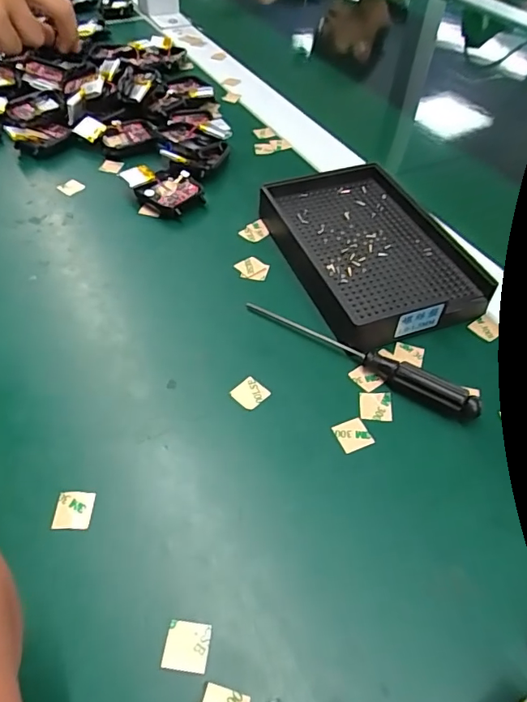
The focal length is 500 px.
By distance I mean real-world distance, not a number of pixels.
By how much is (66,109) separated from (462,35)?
70.6cm

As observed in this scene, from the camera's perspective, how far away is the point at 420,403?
0.808 feet

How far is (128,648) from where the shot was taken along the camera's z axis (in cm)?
17.7

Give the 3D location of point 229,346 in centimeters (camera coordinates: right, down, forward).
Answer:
(-1.9, -0.2, 27.3)

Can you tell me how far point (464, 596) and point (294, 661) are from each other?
7.0cm

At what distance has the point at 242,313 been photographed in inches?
11.23

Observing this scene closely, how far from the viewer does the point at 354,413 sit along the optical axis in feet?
0.801

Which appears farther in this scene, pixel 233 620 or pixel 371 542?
pixel 371 542

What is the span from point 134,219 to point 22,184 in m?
0.094

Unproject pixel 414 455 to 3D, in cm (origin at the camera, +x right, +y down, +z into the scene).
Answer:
(7.0, 4.9, 23.1)

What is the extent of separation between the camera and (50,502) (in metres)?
0.211

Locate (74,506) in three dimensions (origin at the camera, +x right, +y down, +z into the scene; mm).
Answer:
(-80, 66, 210)

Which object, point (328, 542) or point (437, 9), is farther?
point (437, 9)

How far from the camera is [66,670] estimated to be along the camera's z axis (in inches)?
6.77

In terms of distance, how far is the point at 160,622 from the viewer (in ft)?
0.601

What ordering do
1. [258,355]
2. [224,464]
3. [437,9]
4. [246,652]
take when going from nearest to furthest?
[246,652]
[224,464]
[258,355]
[437,9]

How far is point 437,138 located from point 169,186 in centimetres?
91.8

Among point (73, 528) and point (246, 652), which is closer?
point (246, 652)

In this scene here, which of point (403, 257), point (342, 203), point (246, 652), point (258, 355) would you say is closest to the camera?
point (246, 652)

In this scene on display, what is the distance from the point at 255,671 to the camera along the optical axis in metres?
0.175

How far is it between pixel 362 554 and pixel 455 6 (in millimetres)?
842

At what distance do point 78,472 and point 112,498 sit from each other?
0.070 ft

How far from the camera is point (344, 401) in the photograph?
248 millimetres
